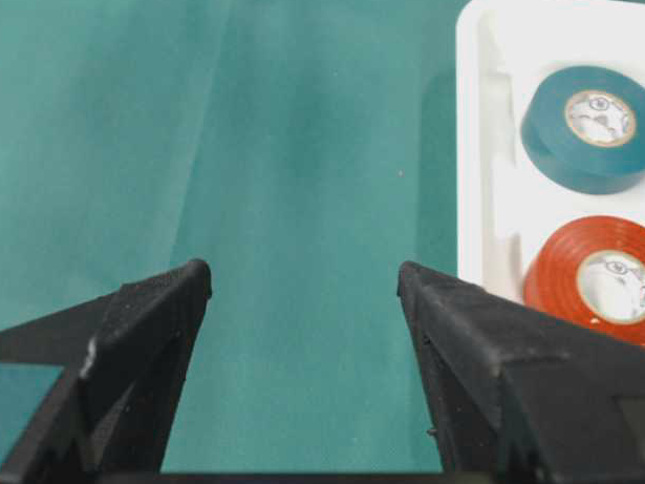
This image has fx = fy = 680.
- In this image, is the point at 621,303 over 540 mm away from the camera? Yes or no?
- no
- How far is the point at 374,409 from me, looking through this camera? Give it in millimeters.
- about 300 mm
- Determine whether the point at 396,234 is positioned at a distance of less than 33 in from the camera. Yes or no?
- yes
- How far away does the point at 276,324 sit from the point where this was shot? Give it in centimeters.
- about 31.6 cm
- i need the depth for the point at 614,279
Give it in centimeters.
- about 32.5 cm
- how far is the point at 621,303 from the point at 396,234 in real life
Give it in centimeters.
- about 11.0 cm
